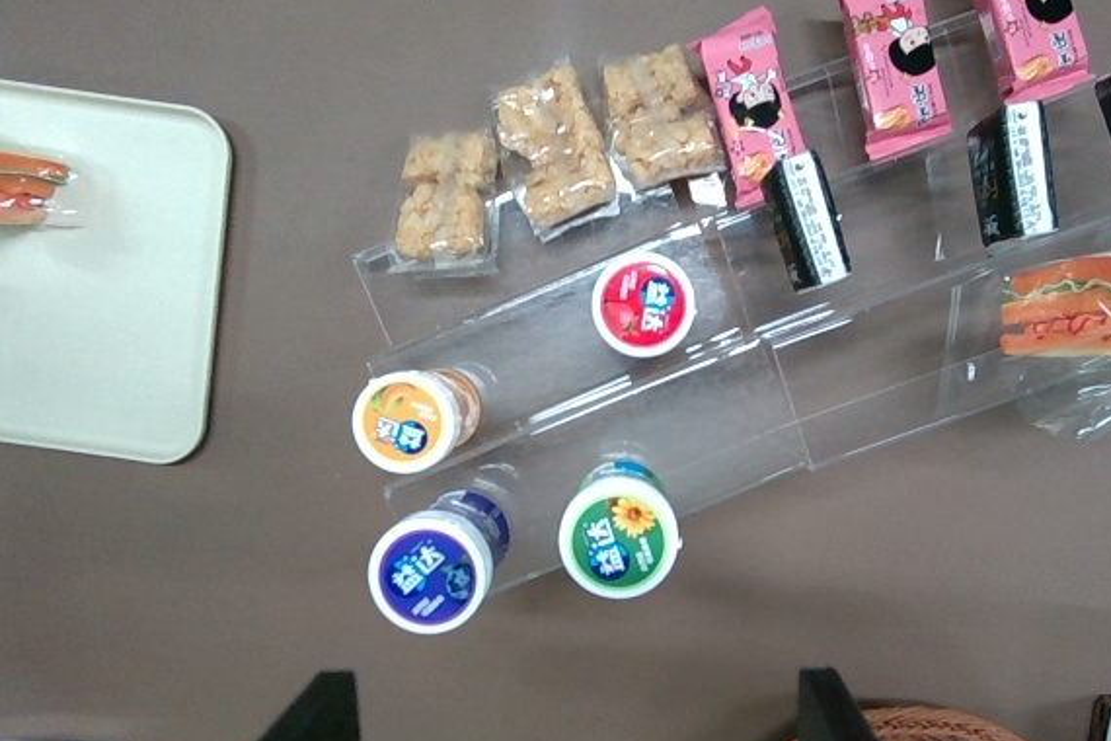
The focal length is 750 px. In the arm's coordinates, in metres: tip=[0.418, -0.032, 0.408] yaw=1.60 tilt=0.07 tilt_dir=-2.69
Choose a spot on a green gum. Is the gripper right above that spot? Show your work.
Green gum: at (622, 529)
Where the gripper would land: (625, 508)
Gap right in the picture: about -0.001 m
Gap up in the picture: about -0.010 m
Picture right, in the arm's axes = (cos(yaw), sin(yaw)) = (cos(1.60), sin(1.60)) = (-0.029, 1.000)
Picture up, in the arm's axes = (-sin(yaw), cos(yaw)) = (-1.000, -0.029)
Move = gap right * picture right + gap up * picture up = -0.001 * (-0.029, 1.000) + (-0.010) * (-1.000, -0.029) = (0.010, -0.001) m
New position = tip + move = (0.418, -0.032) + (0.010, -0.001) = (0.428, -0.033) m
Length of the move = sqrt(0.010^2 + (-0.001)^2) = 0.010 m
Lined up (within 0.02 m)? 0.010 < 0.02, so yes
